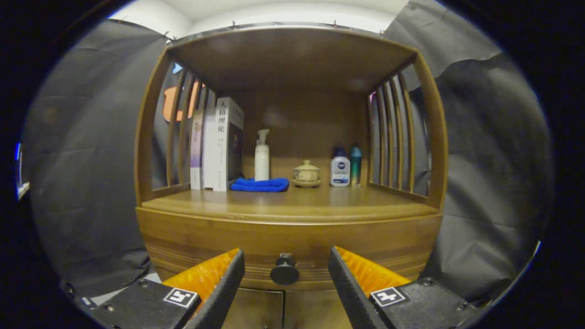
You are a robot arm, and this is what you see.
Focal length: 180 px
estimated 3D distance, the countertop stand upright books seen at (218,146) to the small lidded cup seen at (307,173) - 0.251 m
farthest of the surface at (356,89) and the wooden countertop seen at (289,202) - The surface at (356,89)
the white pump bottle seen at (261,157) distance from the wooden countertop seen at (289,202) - 0.249 m
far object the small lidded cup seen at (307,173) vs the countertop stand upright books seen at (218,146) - The small lidded cup
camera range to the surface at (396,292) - 0.057 m
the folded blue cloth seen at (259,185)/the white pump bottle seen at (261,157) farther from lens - The white pump bottle
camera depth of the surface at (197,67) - 0.365 m
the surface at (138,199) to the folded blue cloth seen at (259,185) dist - 0.283 m
